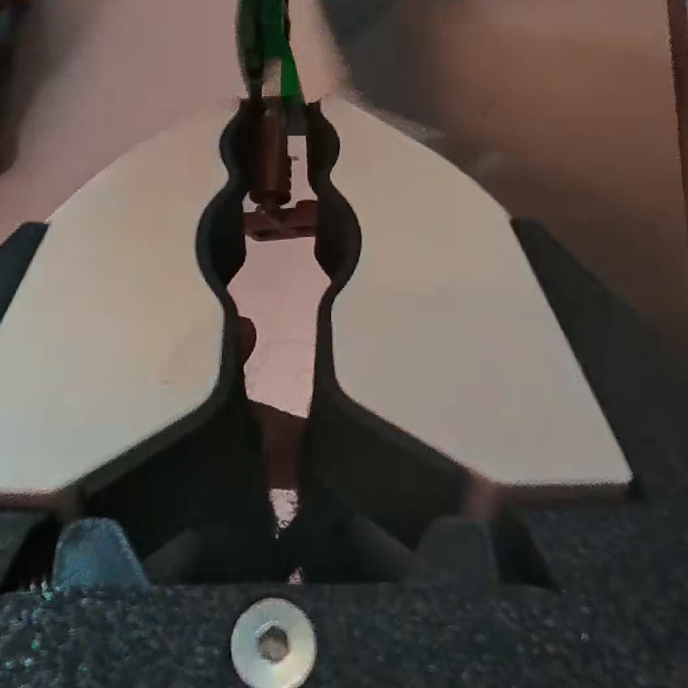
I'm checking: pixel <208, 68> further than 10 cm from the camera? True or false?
True

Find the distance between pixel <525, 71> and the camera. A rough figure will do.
Measured from the camera, pixel <525, 71> is 13 cm away.

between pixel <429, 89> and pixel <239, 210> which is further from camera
Of the pair pixel <429, 89> and pixel <239, 210>, the one farther out is pixel <429, 89>.

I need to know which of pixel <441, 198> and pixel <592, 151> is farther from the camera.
Ranking pixel <441, 198> and pixel <592, 151> by depth, the farther comes out as pixel <592, 151>.

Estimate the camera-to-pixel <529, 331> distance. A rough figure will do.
The z-distance from the camera to pixel <529, 331> is 8 cm.

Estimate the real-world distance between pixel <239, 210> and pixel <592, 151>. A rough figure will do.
distance from pixel <239, 210> to pixel <592, 151> is roughly 7 cm

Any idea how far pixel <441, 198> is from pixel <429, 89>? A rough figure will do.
Going straight from pixel <441, 198> to pixel <429, 89> covers 5 cm.

